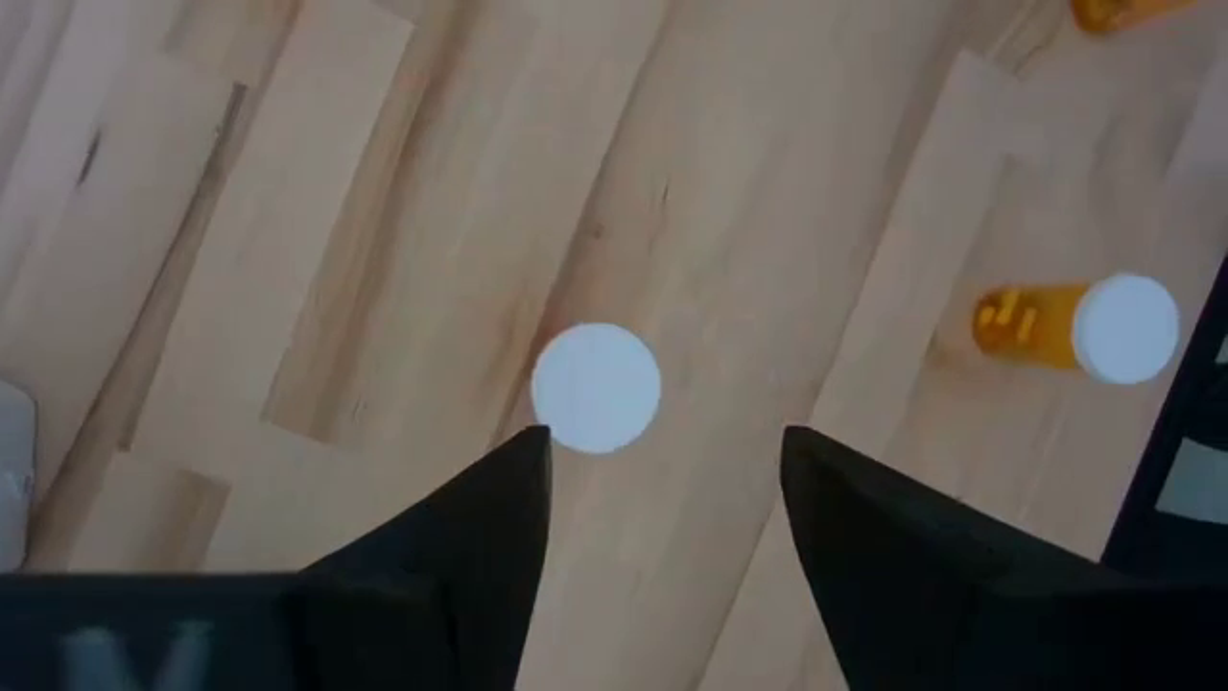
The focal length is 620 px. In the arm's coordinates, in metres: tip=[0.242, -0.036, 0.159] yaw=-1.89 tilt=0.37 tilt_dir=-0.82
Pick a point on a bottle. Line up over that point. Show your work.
Bottle: pixel (597, 386)
Going straight down, the gripper lands at: (592, 400)
Offset right in the image ~ 0.002 m
Offset up in the image ~ 0.005 m
Image right, in the arm's axes = (cos(yaw), sin(yaw)) = (cos(-1.89), sin(-1.89)) = (-0.314, -0.949)
Image up, in the arm's axes = (-sin(yaw), cos(yaw)) = (0.949, -0.314)
Move = offset right * image right + offset up * image up = 0.002 * (-0.314, -0.949) + 0.005 * (0.949, -0.314) = (0.004, -0.003) m
Target = tip + move = (0.242, -0.036) + (0.004, -0.003) = (0.246, -0.039) m
Length of the move = sqrt(0.004**2 + (-0.003)**2) = 0.005 m
Lined up to begin with (within 0.02 m)? 0.005 < 0.02, so yes
